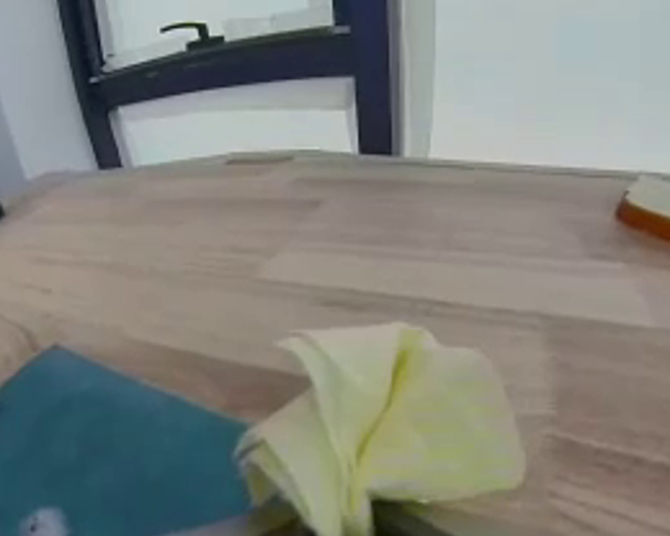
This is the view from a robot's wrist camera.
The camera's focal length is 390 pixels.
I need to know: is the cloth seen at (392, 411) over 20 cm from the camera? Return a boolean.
False

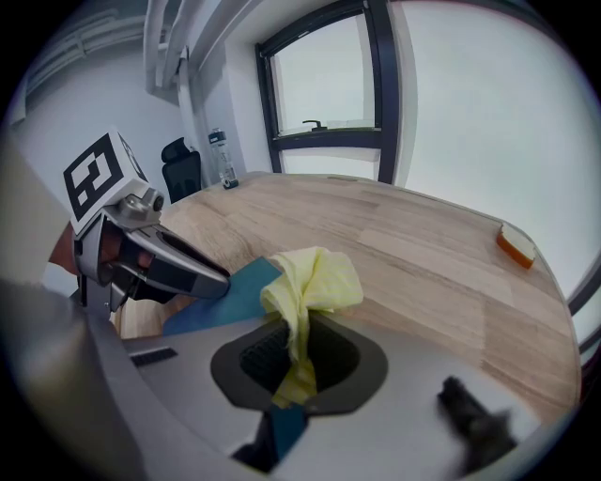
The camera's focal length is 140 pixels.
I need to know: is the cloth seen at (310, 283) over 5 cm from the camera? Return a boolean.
True

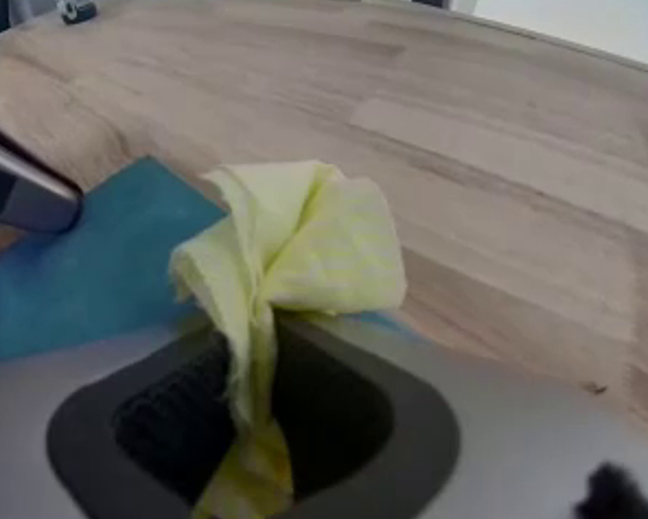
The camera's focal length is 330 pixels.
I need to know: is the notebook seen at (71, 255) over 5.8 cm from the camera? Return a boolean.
True

